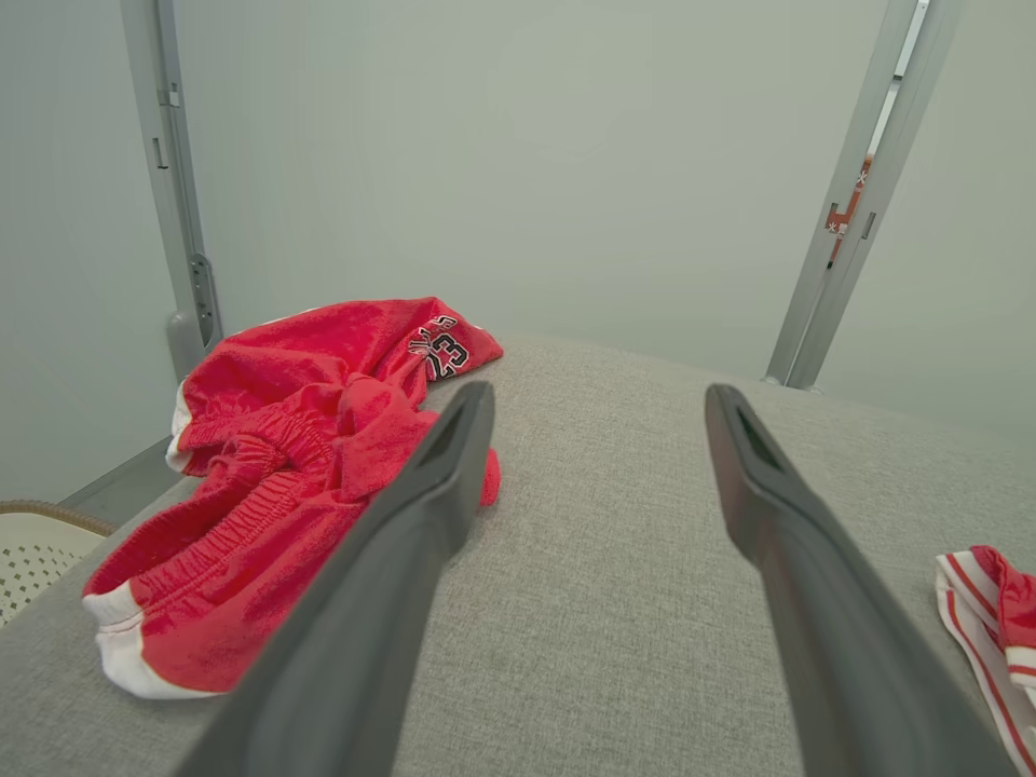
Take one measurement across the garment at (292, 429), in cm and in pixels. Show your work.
Real size ≈ 23.3 cm
Edges: (103, 664), (397, 300)
Apparent size = √((397 - 103)² + (664 - 300)²) = 468 px
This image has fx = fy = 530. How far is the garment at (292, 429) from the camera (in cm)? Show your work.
Depth = focal length × real size / apparent size = 530 × 23.3 / 468 = 26.4 cm
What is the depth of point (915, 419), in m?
0.478
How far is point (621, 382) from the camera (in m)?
0.444
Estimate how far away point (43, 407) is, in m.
0.544
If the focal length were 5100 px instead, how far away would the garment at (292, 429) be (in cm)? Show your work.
Depth = focal length × real size / apparent size = 5100 × 23.3 / 468 = 253.9 cm
